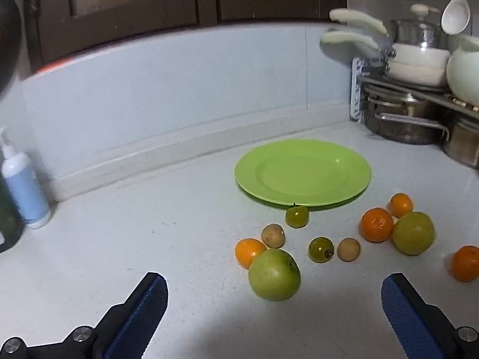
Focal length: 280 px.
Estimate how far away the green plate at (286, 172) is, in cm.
45.2
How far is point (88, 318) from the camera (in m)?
0.241
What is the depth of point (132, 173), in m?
0.507
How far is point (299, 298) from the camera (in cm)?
27.1
